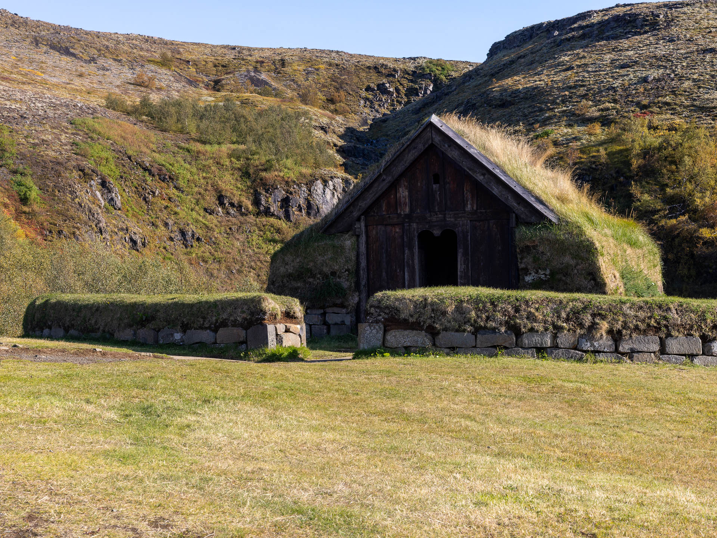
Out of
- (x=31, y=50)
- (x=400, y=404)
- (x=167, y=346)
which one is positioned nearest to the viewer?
(x=400, y=404)

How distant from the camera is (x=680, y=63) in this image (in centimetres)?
5441

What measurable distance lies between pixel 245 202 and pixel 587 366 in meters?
43.7

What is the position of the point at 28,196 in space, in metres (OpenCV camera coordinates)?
(-19.10, -4.22, 41.42)

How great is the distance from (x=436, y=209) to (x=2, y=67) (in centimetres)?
5915

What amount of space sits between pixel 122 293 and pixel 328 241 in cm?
776

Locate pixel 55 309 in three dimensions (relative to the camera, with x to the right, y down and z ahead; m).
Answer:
(-7.43, 1.00, 17.47)

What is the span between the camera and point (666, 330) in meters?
12.3

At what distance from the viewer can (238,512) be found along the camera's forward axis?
4.85 meters

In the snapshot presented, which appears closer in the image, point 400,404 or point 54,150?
point 400,404

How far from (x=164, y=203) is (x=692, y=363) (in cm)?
4228

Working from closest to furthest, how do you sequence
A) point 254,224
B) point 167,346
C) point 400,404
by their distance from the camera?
point 400,404 < point 167,346 < point 254,224

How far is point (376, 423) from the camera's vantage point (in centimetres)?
826

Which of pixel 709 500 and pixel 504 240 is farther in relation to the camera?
pixel 504 240

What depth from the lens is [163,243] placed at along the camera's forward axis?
45965mm

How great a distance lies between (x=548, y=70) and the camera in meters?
63.6

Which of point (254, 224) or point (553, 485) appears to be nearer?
point (553, 485)

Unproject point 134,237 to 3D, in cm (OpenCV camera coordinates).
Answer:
(-1405, -201, 4456)

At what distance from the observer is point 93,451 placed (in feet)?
20.4

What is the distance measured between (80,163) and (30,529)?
45.6 metres

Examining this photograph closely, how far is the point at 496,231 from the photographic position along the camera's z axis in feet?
57.5

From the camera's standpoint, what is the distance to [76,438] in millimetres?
6668

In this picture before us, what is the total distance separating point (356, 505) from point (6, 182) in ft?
141
